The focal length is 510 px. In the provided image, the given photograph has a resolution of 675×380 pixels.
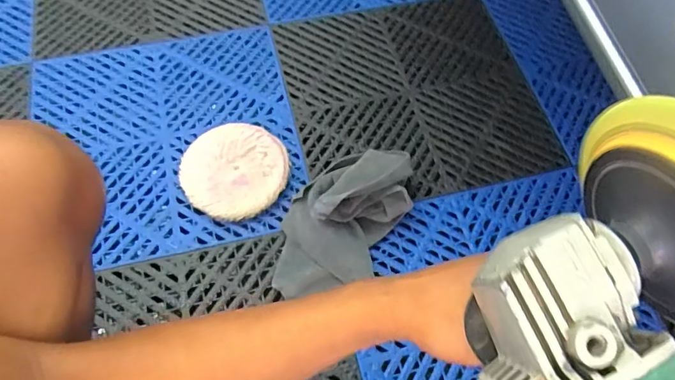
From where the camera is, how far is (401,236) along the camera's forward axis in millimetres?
720

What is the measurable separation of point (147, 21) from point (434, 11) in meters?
0.520

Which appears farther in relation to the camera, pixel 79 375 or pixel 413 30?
pixel 413 30

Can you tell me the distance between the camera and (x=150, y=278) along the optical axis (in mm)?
681

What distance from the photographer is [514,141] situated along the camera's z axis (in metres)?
0.787

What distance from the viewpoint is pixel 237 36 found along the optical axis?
88.7 cm

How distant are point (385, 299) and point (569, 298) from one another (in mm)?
136

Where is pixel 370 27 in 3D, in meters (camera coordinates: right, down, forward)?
(0.060, -0.293, 0.909)

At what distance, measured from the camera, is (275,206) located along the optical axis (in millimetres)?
733

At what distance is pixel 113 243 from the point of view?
70.8 centimetres

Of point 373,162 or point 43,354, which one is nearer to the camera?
point 43,354

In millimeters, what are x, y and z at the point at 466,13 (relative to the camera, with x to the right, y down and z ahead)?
(242, -332, 950)

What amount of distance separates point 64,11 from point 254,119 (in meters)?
0.420

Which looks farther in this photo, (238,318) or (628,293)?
(238,318)

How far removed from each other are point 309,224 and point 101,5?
588 millimetres

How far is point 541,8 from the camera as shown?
3.088 feet

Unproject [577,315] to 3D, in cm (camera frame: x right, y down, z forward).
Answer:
(11.8, 6.2, 24.9)

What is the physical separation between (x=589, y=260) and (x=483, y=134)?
56.9 cm

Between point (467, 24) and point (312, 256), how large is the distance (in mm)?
544

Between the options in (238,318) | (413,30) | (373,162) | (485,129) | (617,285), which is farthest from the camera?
(413,30)

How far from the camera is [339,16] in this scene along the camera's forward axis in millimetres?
929

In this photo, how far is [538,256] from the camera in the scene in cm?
25.9

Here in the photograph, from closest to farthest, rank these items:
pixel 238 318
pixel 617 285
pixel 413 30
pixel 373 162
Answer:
pixel 617 285
pixel 238 318
pixel 373 162
pixel 413 30
